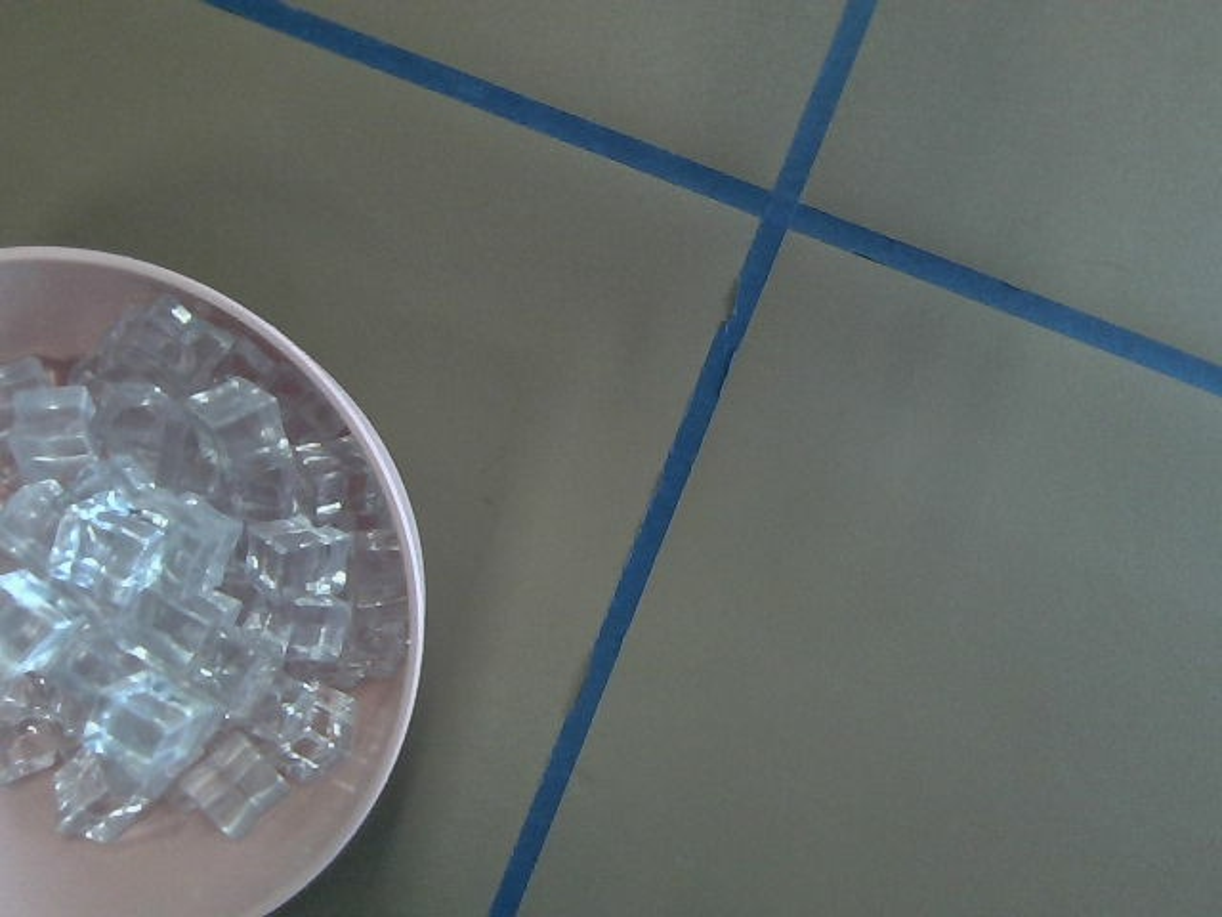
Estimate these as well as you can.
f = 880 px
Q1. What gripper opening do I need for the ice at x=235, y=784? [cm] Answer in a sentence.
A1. The breadth of the ice at x=235, y=784 is about 2.7 centimetres.

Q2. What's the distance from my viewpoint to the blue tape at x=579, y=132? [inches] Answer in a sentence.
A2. The blue tape at x=579, y=132 appears at a camera distance of 12.6 inches.

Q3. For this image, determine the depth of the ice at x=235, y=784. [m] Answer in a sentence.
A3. The z-distance from the camera to the ice at x=235, y=784 is 0.292 metres.

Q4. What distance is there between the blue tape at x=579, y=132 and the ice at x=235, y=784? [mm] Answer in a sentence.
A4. A string stretched from the blue tape at x=579, y=132 to the ice at x=235, y=784 would measure 254 millimetres.

